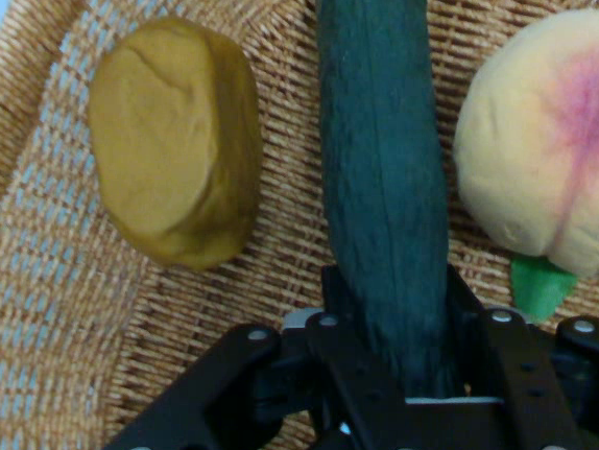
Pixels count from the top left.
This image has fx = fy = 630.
Query: The cucumber at (377, 136) or the brown potato at (180, 140), which one's closer?
Result: The cucumber
Query: What distance is the yellow-pink peach at (550, 158) from the camera at (metres)?
Result: 0.165 m
Query: Which is at less depth: the point at (450, 446) or the point at (103, 8)?
Result: The point at (450, 446)
Query: Find the depth of the point at (437, 182). I need it in metres.
Result: 0.177 m
Query: Estimate the camera's range to the point at (108, 103). I need it in metres.
Result: 0.211 m
Query: Let me know the depth of the point at (14, 231). I need it in metres.
Result: 0.224 m
Query: In this image, is the point at (144, 62) over 0.1 m away from the camera?
Result: Yes
Query: Distance of the cucumber at (377, 136) relative to the brown potato at (180, 140) (metres)?
Result: 0.066 m
